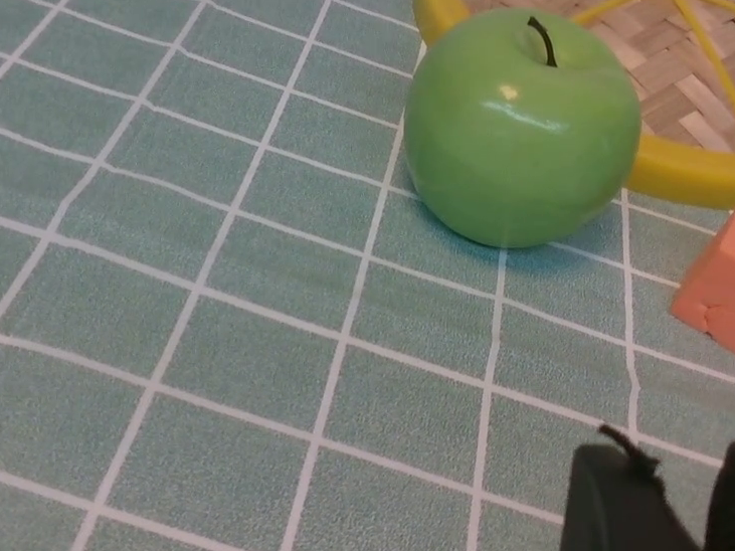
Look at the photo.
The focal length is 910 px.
From the camera's view, can you rule out the glossy green apple being to the left of the flat yellow-rimmed woven bamboo lid?
Answer:
no
Which way should the camera pan to bring the glossy green apple to the centre of the view, right or left?
Answer:
right
If the flat yellow-rimmed woven bamboo lid were knocked straight sideways toward the closer of the photo's left and right edges, which edge would it head for, left or right?
Answer:
right
